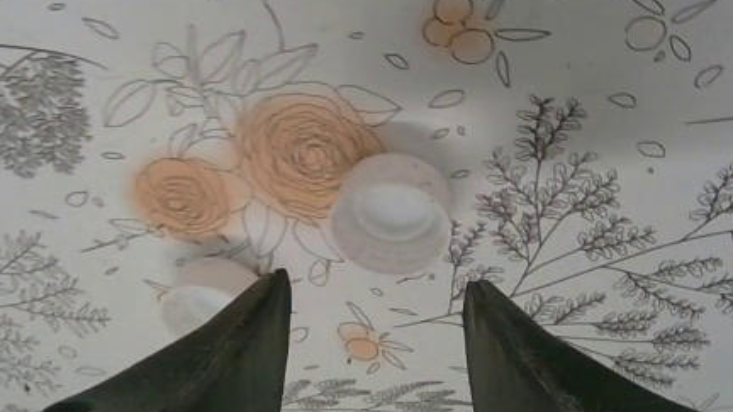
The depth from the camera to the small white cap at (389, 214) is 17.1 centimetres.
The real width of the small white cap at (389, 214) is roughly 2.9 centimetres.
